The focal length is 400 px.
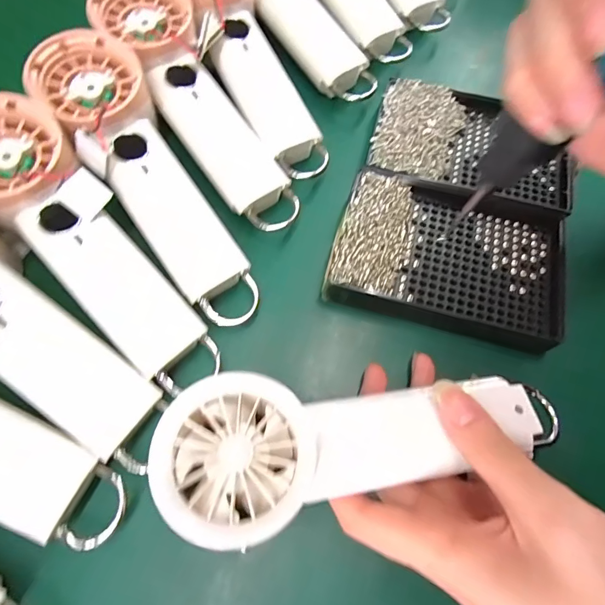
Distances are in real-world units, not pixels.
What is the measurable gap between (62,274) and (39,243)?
21mm

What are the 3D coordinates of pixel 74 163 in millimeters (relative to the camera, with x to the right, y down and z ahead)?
(-130, -80, 227)

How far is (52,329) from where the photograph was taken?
20.2cm

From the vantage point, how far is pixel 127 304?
21.8cm

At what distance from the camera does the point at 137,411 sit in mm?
200

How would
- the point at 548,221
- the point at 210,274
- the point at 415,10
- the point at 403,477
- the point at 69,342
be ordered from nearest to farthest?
1. the point at 403,477
2. the point at 69,342
3. the point at 210,274
4. the point at 548,221
5. the point at 415,10

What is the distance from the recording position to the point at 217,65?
0.906 feet

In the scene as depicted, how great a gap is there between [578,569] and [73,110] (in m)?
0.32

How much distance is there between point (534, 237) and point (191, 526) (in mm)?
251

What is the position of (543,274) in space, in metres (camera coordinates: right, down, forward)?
(0.149, -0.017, 0.246)

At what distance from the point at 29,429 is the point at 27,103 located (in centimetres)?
17.2

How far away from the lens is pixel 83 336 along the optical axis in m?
0.21

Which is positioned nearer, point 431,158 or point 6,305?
point 6,305

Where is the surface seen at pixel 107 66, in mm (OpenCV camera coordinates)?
(-119, -144, 243)

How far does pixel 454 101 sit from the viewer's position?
289 millimetres

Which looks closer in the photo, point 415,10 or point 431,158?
point 431,158

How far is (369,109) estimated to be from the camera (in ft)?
1.03

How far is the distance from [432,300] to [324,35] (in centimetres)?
21.9

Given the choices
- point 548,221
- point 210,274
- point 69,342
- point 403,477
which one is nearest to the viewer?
point 403,477

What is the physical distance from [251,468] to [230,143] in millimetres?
201

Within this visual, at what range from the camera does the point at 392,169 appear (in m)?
0.26

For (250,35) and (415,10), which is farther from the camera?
(415,10)

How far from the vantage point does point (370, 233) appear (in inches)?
9.40
